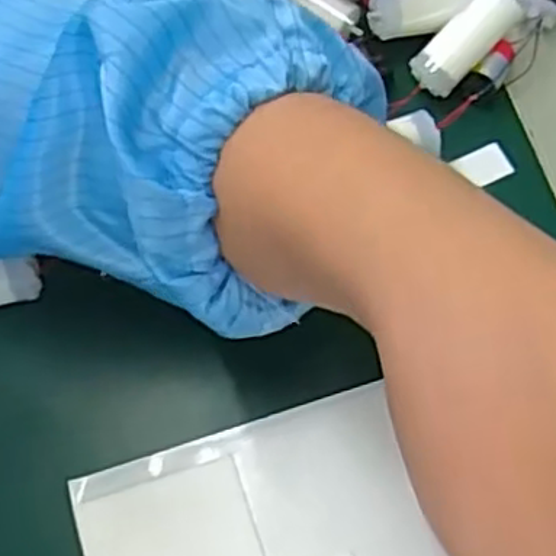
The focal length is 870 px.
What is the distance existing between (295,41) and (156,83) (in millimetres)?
42

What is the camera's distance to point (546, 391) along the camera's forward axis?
171 mm

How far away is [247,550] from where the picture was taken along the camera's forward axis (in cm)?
31.2

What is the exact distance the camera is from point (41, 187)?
24.7 centimetres

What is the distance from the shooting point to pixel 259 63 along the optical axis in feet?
0.735

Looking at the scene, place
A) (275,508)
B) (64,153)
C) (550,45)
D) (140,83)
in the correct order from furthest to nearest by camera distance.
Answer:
(550,45) > (275,508) > (64,153) > (140,83)

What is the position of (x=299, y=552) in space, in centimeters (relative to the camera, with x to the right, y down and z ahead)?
(0.8, 9.7, 31.0)

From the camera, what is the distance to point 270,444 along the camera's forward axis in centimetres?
32.2

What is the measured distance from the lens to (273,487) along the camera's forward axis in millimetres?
317

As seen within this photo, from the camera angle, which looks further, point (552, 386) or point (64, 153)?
point (64, 153)

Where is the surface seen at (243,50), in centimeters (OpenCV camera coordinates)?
(-0.9, -5.8, 22.2)

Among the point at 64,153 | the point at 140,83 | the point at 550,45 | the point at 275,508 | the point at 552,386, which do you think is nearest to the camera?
the point at 552,386

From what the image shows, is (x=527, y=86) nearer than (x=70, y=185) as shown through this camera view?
No

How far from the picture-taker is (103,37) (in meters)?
0.208

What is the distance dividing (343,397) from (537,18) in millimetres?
185

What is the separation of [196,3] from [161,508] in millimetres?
182

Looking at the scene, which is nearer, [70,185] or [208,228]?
[208,228]

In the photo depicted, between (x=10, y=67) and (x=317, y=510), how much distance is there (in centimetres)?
18.1

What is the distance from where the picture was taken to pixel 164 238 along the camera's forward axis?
0.725 ft

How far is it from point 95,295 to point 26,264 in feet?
0.092

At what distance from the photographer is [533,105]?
0.381 metres

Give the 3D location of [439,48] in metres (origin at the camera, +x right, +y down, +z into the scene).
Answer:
(0.066, -0.094, 0.354)
